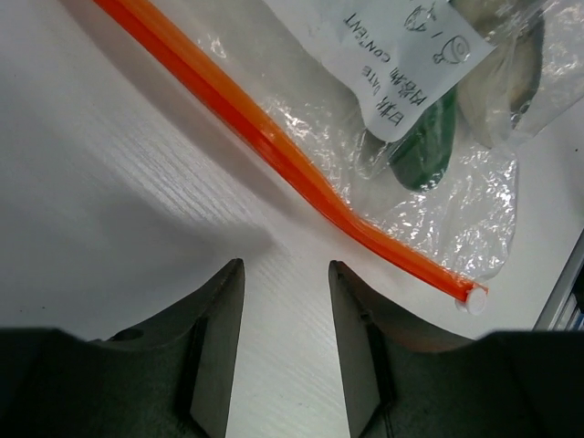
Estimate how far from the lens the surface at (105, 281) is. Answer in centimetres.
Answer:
Around 13.0 cm.
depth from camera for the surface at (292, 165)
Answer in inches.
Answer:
5.1 in or so.
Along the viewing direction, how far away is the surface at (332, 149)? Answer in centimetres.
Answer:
I'd estimate 17.5 cm.
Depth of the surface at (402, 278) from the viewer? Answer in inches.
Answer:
Somewhere near 8.8 in.
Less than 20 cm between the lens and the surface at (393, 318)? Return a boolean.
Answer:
true
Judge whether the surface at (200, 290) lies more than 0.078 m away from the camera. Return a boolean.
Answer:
true
